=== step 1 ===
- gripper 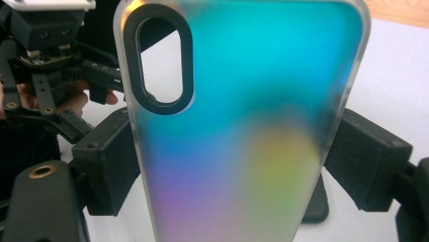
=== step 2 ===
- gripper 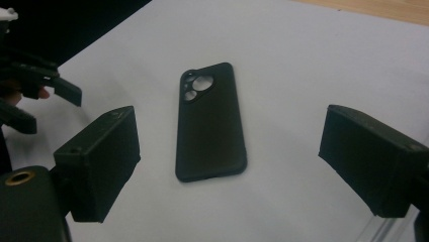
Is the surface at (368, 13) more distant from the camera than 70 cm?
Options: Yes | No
No
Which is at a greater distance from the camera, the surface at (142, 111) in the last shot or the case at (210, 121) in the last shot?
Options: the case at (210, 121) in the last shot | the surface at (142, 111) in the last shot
the surface at (142, 111) in the last shot
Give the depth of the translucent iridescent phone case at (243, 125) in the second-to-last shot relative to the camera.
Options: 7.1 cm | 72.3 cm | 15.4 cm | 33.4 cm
7.1 cm
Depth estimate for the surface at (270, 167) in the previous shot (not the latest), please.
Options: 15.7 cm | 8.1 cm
8.1 cm
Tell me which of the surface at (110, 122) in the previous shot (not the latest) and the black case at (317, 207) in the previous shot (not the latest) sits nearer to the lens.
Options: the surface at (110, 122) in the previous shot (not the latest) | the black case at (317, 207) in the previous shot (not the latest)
the surface at (110, 122) in the previous shot (not the latest)
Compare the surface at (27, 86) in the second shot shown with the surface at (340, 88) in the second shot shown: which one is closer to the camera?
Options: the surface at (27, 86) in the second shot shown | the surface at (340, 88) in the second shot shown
the surface at (340, 88) in the second shot shown
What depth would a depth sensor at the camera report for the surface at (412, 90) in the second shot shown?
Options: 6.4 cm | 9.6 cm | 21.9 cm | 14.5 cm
21.9 cm
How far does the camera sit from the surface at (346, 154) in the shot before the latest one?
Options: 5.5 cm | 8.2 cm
8.2 cm
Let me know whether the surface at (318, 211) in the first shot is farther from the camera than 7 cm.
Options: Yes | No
Yes
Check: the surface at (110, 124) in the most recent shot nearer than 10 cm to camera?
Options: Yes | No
Yes
